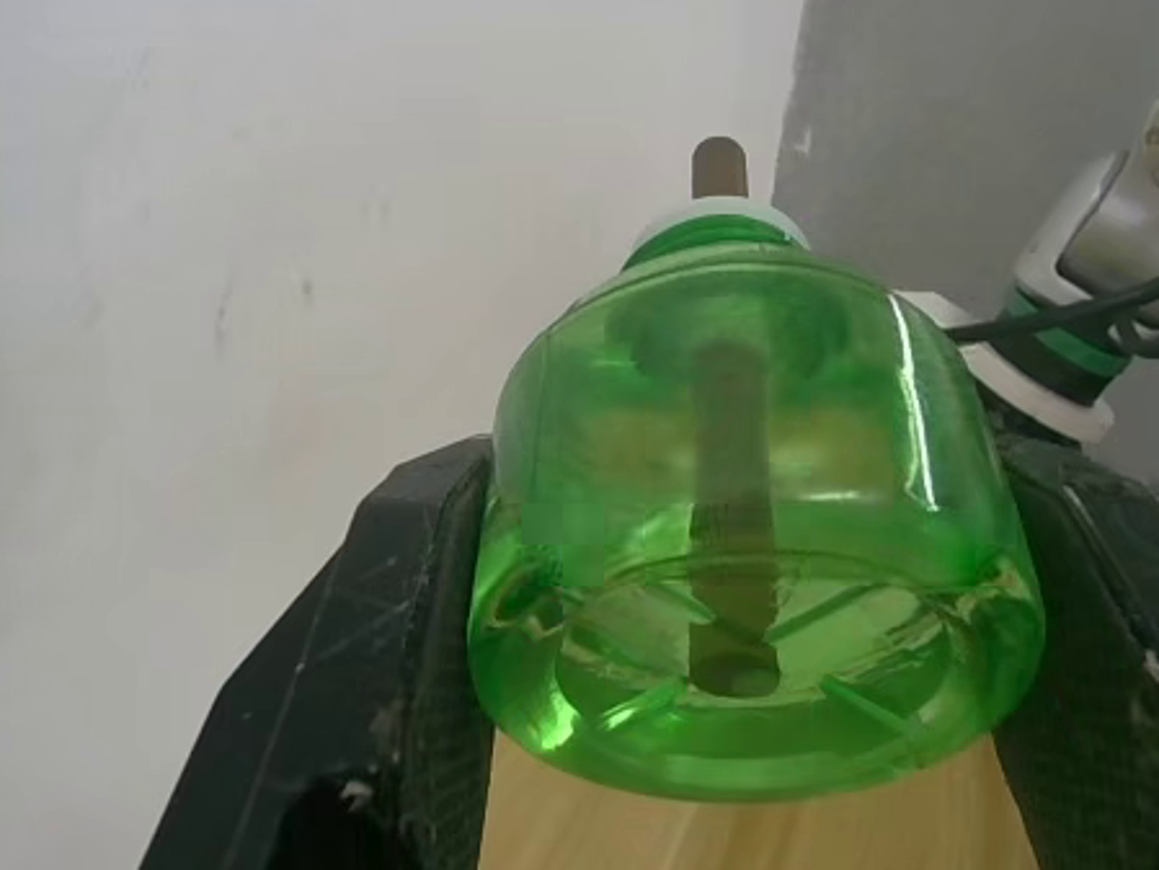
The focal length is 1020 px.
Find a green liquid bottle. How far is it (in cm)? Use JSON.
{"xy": [757, 587], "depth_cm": 7.2}
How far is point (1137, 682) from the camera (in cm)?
6.3
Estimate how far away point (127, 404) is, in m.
0.217
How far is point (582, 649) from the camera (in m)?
0.076
